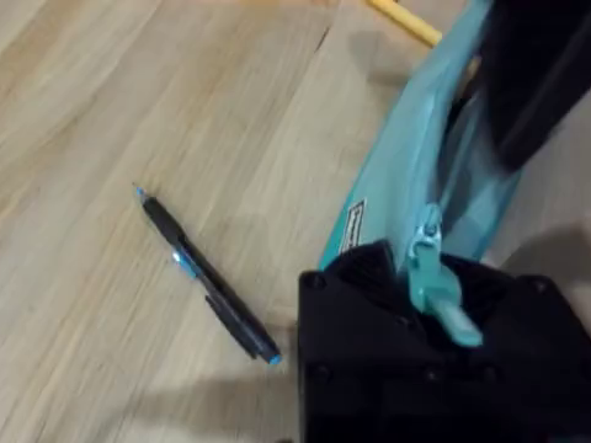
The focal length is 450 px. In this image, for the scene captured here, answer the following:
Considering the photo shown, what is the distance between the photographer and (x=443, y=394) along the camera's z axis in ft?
0.370

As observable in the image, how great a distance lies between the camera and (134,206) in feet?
0.967

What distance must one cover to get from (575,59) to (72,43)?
358mm

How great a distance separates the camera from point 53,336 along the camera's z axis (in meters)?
0.261

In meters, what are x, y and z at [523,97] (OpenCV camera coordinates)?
(0.066, -0.036, 0.130)

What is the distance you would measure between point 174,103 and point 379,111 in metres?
0.149

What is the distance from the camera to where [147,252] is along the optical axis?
0.922 ft

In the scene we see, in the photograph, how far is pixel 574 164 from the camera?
0.302 metres

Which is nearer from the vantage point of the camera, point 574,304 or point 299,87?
point 574,304

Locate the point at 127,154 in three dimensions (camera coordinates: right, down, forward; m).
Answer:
(-0.117, -0.047, 0.311)

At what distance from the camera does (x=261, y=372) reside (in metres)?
0.251

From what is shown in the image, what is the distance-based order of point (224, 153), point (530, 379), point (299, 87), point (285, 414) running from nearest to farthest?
point (530, 379) → point (285, 414) → point (224, 153) → point (299, 87)

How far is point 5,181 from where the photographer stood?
0.304 metres

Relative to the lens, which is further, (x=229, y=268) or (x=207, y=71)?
(x=207, y=71)

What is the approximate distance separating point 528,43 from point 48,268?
0.278 metres

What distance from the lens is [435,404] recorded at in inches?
4.36

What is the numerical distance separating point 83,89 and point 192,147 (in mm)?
102

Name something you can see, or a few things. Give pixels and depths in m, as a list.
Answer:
- yellow pen [405, 19]: 0.349 m
- black pen [208, 281]: 0.265 m
- pale teal pull strap [438, 281]: 0.168 m
- bag [393, 185]: 0.197 m
